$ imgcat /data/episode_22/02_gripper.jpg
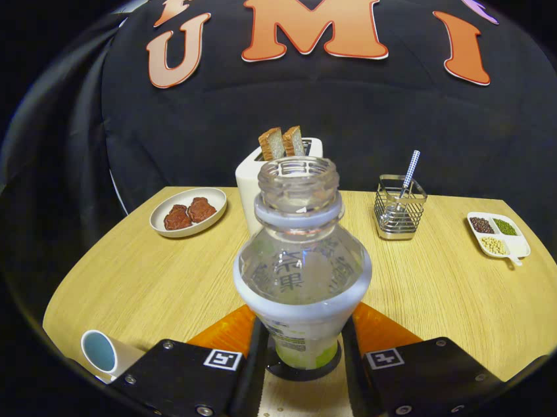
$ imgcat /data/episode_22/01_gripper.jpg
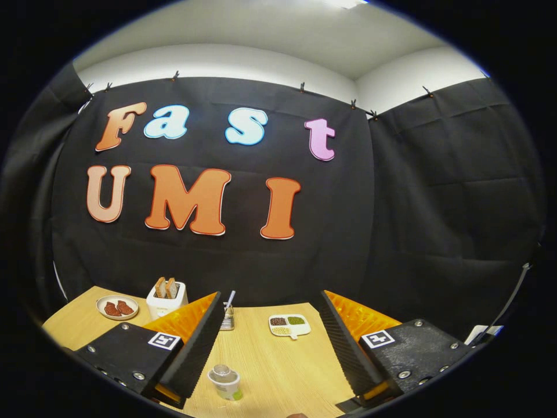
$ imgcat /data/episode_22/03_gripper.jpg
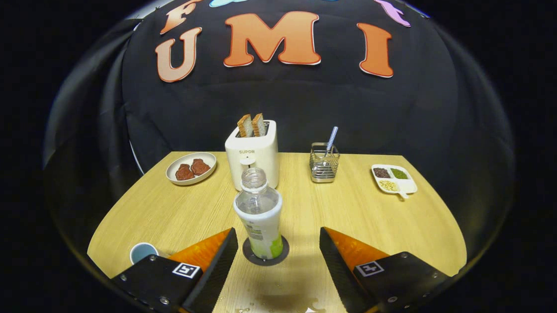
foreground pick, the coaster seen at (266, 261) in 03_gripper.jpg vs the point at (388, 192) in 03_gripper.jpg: coaster seen at (266, 261) in 03_gripper.jpg
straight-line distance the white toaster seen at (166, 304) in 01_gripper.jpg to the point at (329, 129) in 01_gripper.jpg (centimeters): 118.4
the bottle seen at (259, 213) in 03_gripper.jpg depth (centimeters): 16.7
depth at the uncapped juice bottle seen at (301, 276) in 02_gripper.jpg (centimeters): 7.8
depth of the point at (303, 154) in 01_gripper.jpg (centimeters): 90.6
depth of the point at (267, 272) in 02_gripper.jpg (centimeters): 8.3
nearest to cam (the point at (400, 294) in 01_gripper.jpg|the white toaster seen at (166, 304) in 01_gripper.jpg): white toaster seen at (166, 304) in 01_gripper.jpg
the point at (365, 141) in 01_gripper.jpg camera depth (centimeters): 105.3
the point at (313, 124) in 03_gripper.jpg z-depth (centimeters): 61.0
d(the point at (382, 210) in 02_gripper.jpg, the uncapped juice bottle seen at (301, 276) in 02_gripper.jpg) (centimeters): 33.9
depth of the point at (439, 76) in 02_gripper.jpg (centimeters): 30.0
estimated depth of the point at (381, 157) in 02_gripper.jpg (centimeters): 47.9
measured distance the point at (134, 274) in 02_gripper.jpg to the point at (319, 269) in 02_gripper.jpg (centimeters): 42.4
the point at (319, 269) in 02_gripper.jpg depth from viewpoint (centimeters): 7.8
